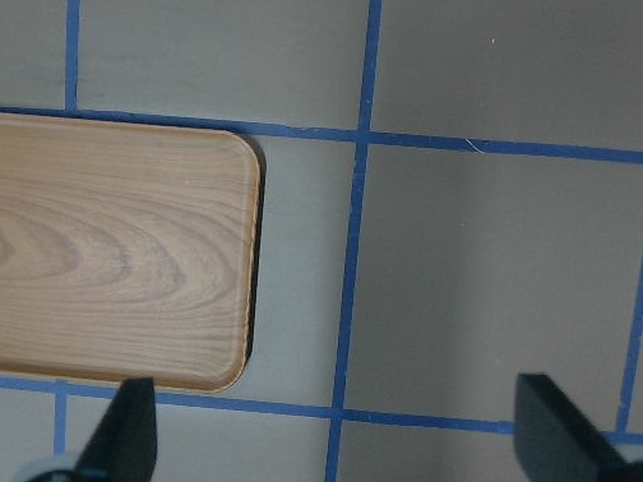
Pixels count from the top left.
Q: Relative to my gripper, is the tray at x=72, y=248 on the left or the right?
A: left
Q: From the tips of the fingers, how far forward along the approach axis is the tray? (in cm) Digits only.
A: 34.0
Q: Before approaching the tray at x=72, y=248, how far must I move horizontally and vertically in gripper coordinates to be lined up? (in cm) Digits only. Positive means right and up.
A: [-19.7, -3.9]
